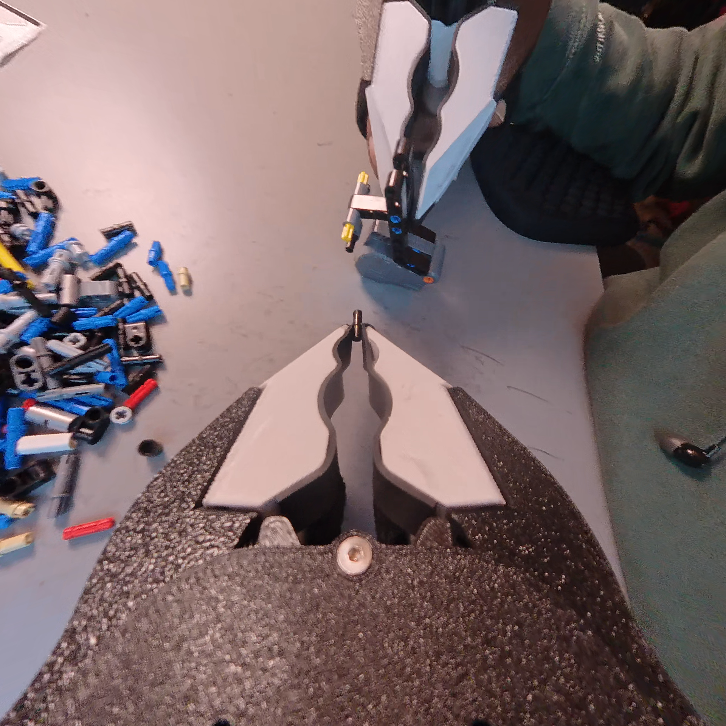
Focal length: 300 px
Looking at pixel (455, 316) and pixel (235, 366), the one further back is pixel (455, 316).
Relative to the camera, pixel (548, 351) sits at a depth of 23 cm.
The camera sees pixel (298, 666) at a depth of 4 cm.
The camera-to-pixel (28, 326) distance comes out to 13 cm.
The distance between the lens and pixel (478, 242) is 25 cm.
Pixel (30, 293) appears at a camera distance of 13 cm.
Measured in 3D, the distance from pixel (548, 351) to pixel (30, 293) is 30 cm.
